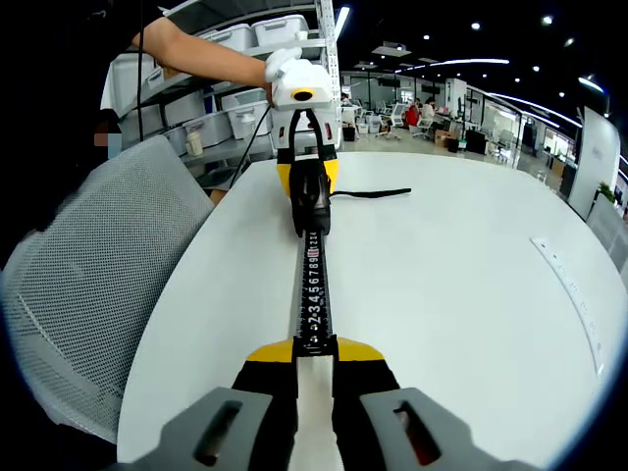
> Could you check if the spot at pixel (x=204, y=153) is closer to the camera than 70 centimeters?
No.
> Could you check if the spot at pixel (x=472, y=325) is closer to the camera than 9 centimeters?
No.
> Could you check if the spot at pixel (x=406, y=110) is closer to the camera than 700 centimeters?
Yes.
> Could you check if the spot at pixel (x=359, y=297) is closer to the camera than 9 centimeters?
No.
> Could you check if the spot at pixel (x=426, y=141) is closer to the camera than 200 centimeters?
No.
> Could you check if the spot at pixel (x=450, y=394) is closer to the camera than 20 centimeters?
Yes.
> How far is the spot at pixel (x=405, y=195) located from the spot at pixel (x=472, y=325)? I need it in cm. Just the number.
25.4
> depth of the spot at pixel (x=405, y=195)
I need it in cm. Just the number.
33.9
